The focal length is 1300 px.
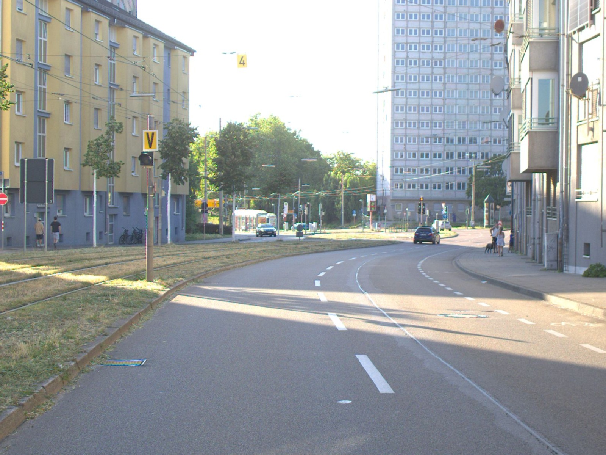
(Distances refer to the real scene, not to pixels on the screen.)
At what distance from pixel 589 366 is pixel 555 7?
3083cm

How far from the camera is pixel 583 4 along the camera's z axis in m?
35.6

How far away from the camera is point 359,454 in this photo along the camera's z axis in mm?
8229

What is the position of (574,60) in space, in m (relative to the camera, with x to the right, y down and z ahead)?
(7.65, -4.66, 36.69)

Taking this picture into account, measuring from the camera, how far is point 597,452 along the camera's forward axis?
8370 mm

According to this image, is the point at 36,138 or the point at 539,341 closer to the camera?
the point at 539,341

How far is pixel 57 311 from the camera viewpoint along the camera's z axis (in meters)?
17.8

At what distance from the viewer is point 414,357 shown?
44.5 ft

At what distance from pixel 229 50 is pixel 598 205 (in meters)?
10.7

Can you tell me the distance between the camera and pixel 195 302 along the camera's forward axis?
21430mm

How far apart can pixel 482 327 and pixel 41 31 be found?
58295 mm

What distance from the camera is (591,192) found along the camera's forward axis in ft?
114

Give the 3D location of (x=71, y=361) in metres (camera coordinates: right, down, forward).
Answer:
(-2.12, 1.22, 11.84)

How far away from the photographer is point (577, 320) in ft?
62.1

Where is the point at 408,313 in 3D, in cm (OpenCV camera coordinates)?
(160, 129, 1968)

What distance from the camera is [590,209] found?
3468 cm

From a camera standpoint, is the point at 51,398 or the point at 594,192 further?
the point at 594,192

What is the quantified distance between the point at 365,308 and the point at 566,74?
21.1m

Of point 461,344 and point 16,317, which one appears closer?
point 461,344

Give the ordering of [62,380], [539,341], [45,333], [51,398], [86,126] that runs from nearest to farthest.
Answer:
[51,398] < [62,380] < [45,333] < [539,341] < [86,126]

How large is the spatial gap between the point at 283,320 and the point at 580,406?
27.0 ft

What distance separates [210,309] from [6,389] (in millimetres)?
9836

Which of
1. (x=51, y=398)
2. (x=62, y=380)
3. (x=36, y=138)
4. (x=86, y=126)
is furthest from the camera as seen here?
(x=86, y=126)
